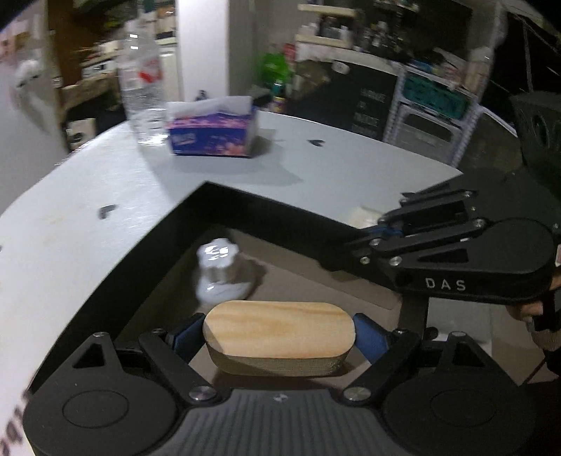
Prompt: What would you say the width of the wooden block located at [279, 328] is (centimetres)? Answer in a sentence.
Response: From the image, the width of the wooden block located at [279, 328] is estimated at 4.0 cm.

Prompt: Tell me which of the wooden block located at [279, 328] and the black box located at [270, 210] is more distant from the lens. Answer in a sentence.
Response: Of the wooden block located at [279, 328] and the black box located at [270, 210], the one with the larger depth is the black box.

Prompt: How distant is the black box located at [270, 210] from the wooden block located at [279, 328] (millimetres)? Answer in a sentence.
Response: The real-world distance between the wooden block located at [279, 328] and the black box located at [270, 210] is approximately 86 mm.

